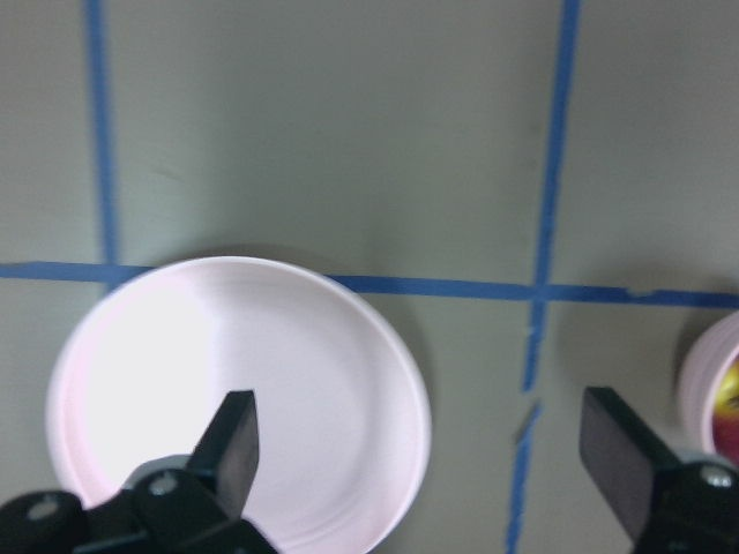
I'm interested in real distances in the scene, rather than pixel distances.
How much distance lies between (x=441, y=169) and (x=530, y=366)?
130mm

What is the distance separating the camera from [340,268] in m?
0.303

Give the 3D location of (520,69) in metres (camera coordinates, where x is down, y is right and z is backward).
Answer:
(-0.110, 0.076, -0.289)

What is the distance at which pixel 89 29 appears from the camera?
10.58 inches

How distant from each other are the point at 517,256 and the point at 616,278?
62 millimetres

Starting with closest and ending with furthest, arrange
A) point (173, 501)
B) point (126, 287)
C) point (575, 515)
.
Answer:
point (173, 501), point (126, 287), point (575, 515)

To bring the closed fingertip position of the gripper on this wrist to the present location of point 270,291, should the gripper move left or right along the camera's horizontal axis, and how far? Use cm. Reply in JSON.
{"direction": "left", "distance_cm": 7.0}

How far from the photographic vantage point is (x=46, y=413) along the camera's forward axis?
30.7 cm

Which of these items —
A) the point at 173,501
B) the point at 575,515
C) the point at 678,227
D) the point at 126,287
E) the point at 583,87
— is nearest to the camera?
the point at 173,501

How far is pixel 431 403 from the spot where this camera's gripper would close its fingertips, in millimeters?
171

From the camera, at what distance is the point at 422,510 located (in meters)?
0.339

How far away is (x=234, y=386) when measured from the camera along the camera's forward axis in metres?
0.308

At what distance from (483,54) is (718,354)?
8.09 inches

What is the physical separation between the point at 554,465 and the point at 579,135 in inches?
7.96

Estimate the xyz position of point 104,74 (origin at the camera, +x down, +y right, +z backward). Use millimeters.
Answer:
(-102, -139, -273)

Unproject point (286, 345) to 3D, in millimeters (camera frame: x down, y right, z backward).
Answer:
(40, -52, -306)

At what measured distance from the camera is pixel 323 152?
0.290m

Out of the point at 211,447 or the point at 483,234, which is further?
the point at 483,234

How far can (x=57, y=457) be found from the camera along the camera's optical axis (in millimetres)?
283

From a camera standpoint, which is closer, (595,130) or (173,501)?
(173,501)

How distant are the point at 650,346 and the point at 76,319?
33.5 cm

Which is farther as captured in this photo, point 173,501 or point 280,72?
point 280,72

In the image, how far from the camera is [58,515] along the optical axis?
0.092 meters

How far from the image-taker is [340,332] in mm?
301

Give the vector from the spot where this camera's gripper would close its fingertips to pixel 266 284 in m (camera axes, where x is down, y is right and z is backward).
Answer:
(-0.033, -0.072, -0.129)

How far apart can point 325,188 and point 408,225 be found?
0.165ft

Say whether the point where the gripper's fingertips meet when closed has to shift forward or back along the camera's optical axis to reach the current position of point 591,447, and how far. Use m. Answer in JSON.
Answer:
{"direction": "back", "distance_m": 0.021}
